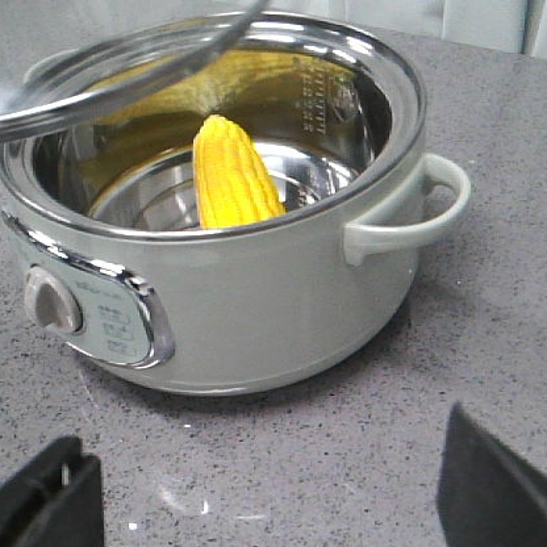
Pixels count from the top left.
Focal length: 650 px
Along the approach direction, how far must the gripper still advance to reach the pot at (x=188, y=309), in inches? Round it. Just the number.

7

Would a 6.6 inches advance of the TCP along its approach vector fall short of the bright yellow corn cob at (x=236, y=190)? Yes or no?

yes

Along the approach vector, what's the offset from the TCP to the knob, in inches? Round it. Just the number.

8

Determine the left-right offset of the knob from the fingertips. Use inches. Round it.

left by 4

Where does the pot sit, left or right, with respect to the gripper?

left

Operator check: the bright yellow corn cob at (x=236, y=190) left or right of TCP?

left

